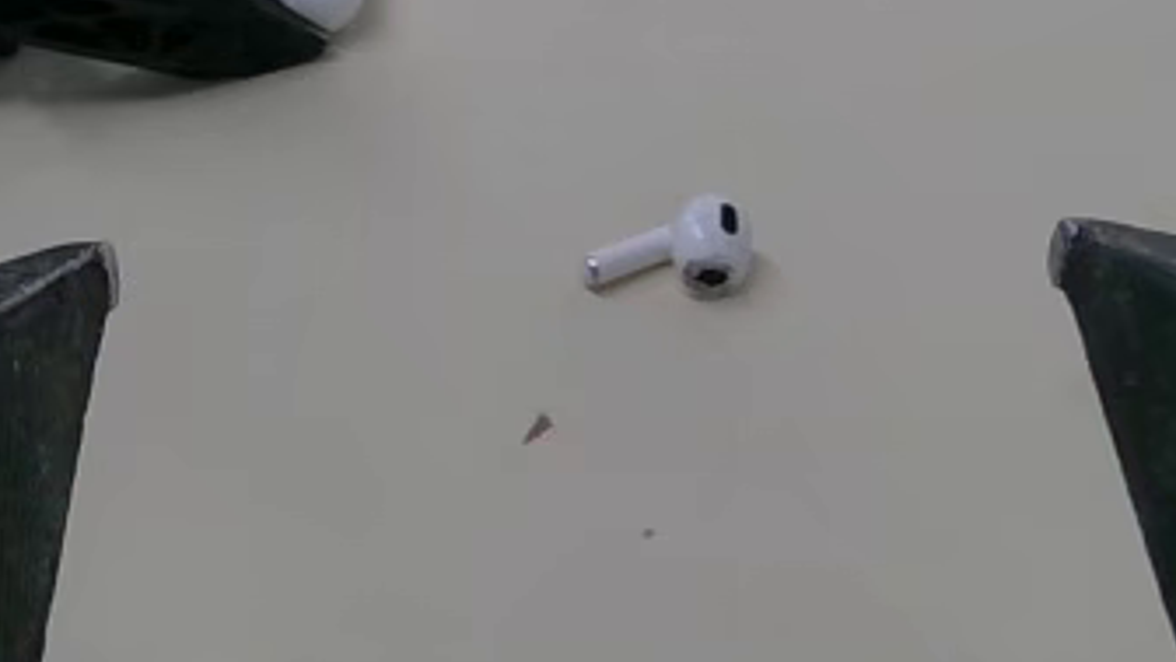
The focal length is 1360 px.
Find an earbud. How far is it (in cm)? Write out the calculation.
Pixel: (708, 239)
Endpoints: (610, 246), (750, 246)
Size in pixels = 750 - 610 = 140 px
Physical size ~ 2.7 cm
Distance from the camera = focal length * physical size / size in pixels = 1360 * 2.7 / 140 = 26.2 cm
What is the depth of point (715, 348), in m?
0.24
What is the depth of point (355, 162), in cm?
29.8
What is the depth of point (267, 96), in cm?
32.3
